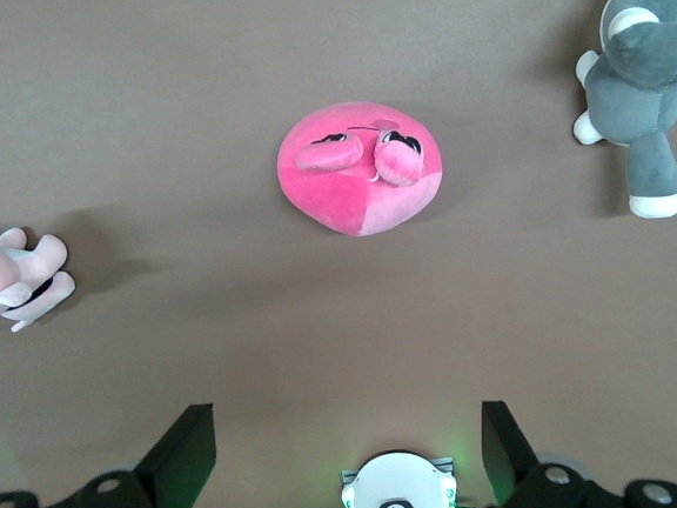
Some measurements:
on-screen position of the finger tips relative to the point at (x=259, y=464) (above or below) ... above
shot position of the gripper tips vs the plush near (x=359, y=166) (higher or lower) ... lower
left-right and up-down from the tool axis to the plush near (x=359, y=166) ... left by 6 millimetres, then up by 103 millimetres
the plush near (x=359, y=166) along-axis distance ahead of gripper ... 294 millimetres
